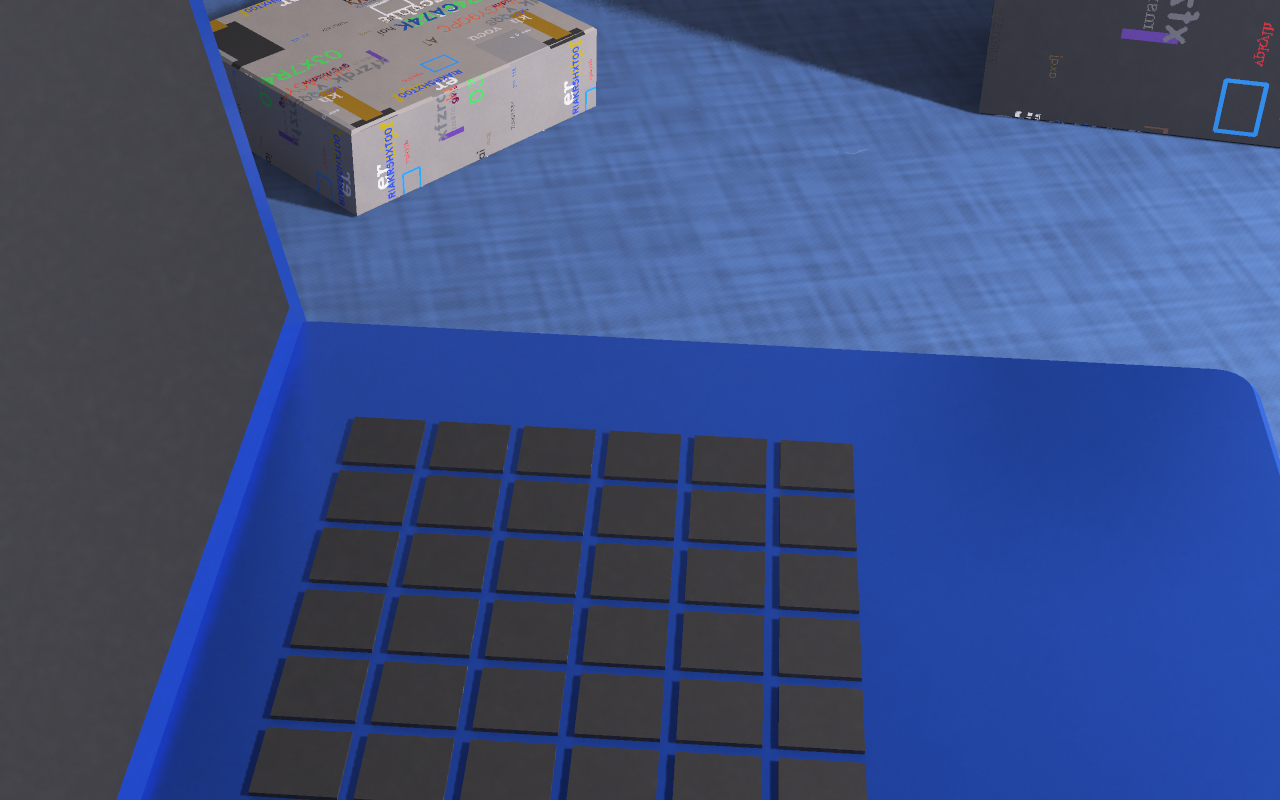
**At what distance from the camera does the box located at (400, 86) appear, in metres?**
0.545

**Tell me how far into the scene pixel (1268, 211) sits, measured from the camera. Report lengths in metres.**
0.554

**what is distance between pixel (372, 183) and the box located at (400, 86)
Report lengths in metres.**
0.028

**How much further away from here is pixel (372, 183) than pixel (1064, 626), in metres?**
0.136

**How far off is pixel (1279, 767) from whoever took this picture, in metres?**
0.373

